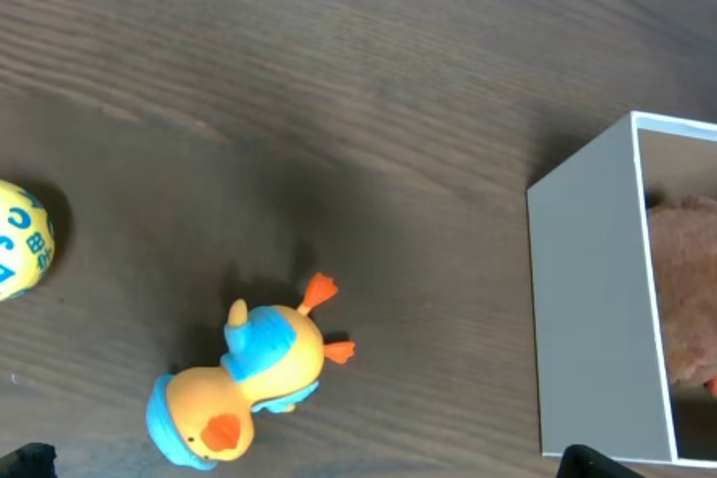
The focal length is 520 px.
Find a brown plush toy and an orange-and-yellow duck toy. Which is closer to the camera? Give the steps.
Brown plush toy: at (709, 249), depth ~ 29.0 cm
Orange-and-yellow duck toy: at (207, 400), depth ~ 25.6 cm
Depths: 25.6 < 29.0
Answer: orange-and-yellow duck toy
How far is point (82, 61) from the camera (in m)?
0.34
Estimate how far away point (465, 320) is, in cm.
34.5
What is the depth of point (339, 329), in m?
0.33
